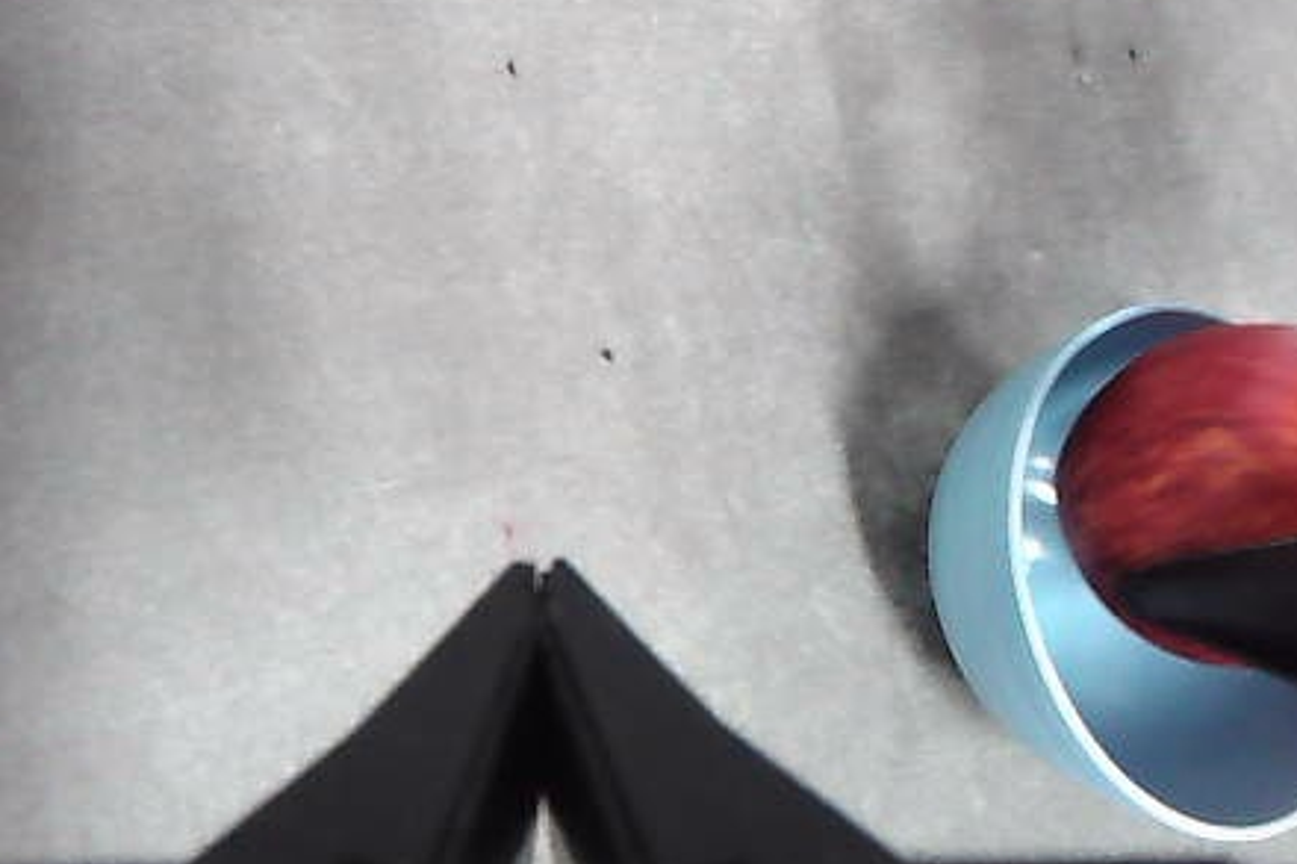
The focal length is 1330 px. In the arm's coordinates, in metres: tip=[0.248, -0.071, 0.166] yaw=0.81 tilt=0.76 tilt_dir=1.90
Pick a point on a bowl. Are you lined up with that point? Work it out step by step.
Bowl: at (1018, 603)
Where the gripper would land, going straight down: (221, 709)
Offset right in the image ≈ 0.164 m
Offset up in the image ≈ 0.022 m
Image right, in the arm's axes = (cos(yaw), sin(yaw)) = (cos(0.81), sin(0.81)) = (0.689, 0.724)
Image up, in the arm's axes = (-sin(yaw), cos(yaw)) = (-0.724, 0.689)
Move = offset right × image right + offset up × image up = 0.164 × (0.689, 0.724) + 0.022 × (-0.724, 0.689) = (0.097, 0.134) m
Target = tip + move = (0.248, -0.071) + (0.097, 0.134) = (0.345, 0.063) m
Length of the move = √(0.097² + 0.134²) = 0.165 m
Lined up (within 0.02 m)? 0.165 ≥ 0.02, so no
